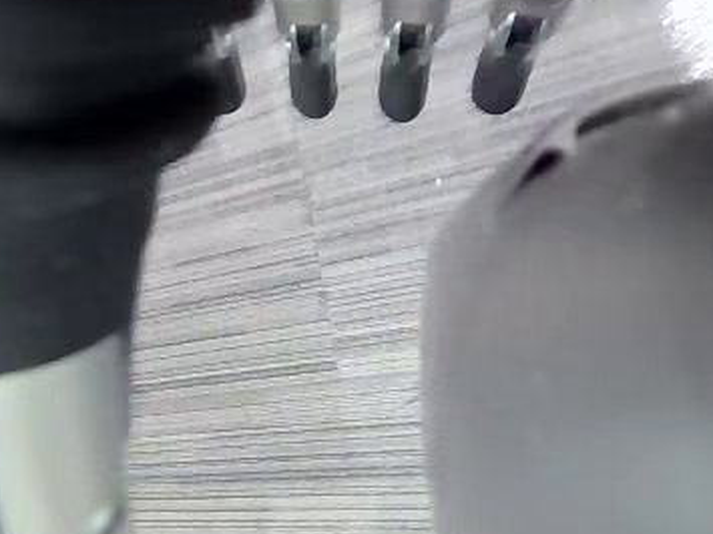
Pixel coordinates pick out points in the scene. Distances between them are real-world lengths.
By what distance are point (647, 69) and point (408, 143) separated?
0.233 m

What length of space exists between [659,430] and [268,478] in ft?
2.126

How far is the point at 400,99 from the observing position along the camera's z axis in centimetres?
17.0

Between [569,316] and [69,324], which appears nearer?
[69,324]

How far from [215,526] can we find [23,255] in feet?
2.561

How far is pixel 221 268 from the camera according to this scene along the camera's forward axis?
73.8cm

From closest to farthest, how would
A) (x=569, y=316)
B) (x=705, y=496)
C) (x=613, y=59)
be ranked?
(x=705, y=496)
(x=569, y=316)
(x=613, y=59)

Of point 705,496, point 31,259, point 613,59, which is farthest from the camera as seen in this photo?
point 613,59

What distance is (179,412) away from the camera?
770mm

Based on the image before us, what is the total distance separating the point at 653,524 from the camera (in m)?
0.135

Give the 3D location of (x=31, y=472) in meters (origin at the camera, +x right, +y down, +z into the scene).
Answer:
(-0.039, 0.025, 0.072)

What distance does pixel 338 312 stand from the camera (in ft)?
2.261

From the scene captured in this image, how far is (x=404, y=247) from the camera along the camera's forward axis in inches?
26.00

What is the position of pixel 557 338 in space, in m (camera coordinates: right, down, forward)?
(0.053, 0.019, 0.168)

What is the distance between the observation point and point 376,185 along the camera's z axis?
0.670 m

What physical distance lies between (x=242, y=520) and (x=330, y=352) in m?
0.242

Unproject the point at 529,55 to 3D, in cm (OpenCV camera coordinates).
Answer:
(4.0, -5.0, 14.4)

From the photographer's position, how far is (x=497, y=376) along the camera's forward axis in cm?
18.0

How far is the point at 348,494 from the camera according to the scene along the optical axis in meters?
0.692

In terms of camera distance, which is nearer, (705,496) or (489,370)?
(705,496)

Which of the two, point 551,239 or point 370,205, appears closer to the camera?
point 551,239

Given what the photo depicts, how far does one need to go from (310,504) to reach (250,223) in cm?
33.2
